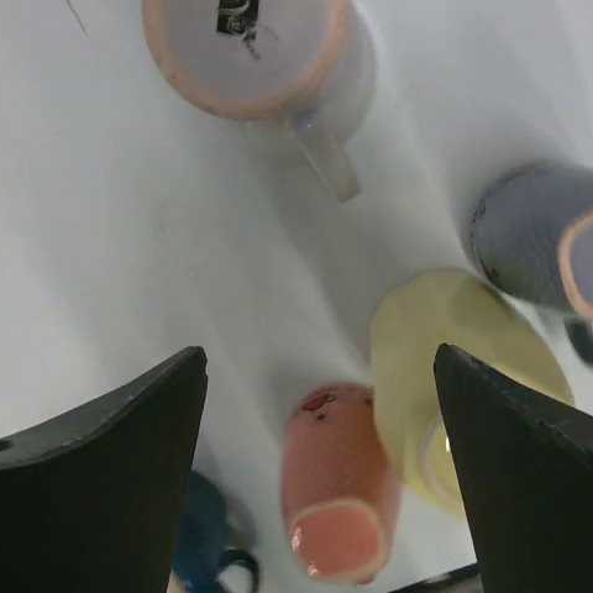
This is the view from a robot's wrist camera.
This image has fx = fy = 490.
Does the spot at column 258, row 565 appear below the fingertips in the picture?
Yes
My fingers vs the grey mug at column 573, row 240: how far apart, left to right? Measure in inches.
Right 3.4 in
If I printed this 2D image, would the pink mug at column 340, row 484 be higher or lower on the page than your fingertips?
Lower
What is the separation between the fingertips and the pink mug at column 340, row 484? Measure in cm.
8.6 cm
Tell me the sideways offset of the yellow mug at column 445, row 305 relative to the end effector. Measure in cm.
Right 5.5 cm
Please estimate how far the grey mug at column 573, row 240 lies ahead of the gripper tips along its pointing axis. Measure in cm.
3.7 cm
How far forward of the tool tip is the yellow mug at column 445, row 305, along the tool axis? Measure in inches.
2.0 in
